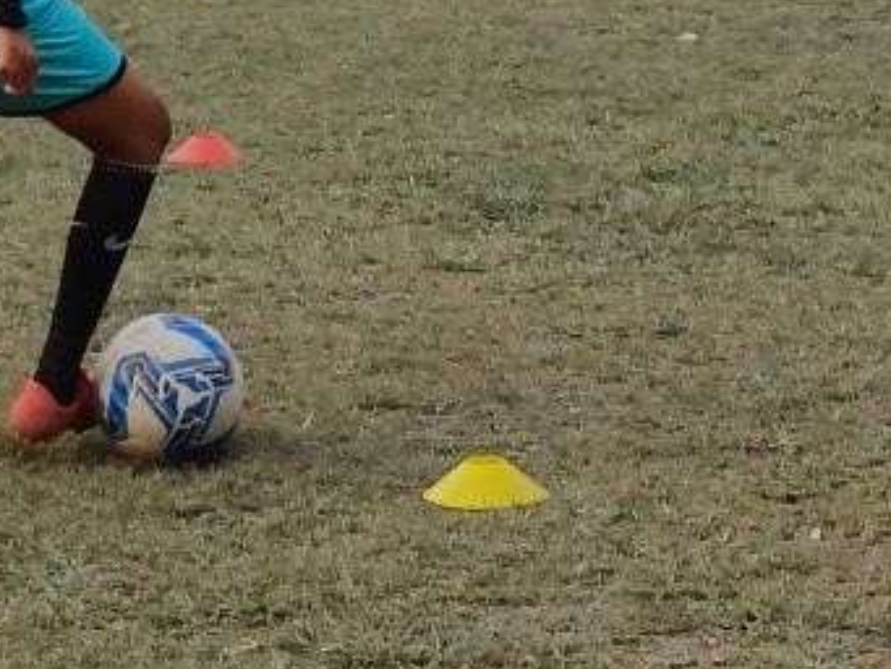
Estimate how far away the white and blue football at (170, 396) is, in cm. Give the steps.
Endpoints: (169, 311), (169, 462)
Actual size ≈ 26.0 cm
Size in pixels = 462 − 311 = 151 px
Focal length ≈ 3700 px
Distance = focal length × actual size / size in pixels = 3700 × 26.0 / 151 = 637.1 cm
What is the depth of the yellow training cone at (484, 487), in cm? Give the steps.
Endpoints: (423, 492), (546, 491)
Actual size ≈ 20.2 cm
Size in pixels = √((546 − 423)² + (492 − 491)²) = 123 px
Distance = focal length × actual size / size in pixels = 3700 × 20.2 / 123 = 607.6 cm
